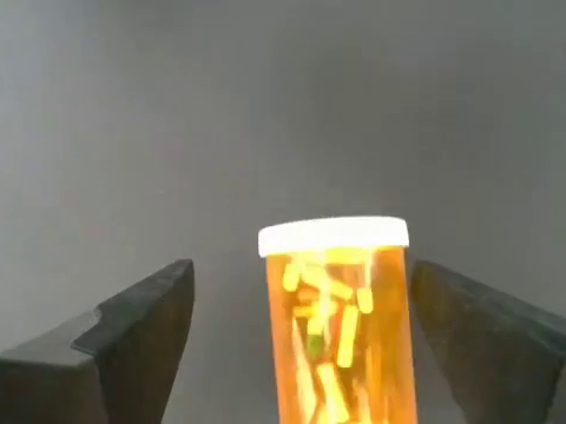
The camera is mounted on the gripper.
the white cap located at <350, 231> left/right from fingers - Right: 1.1 centimetres
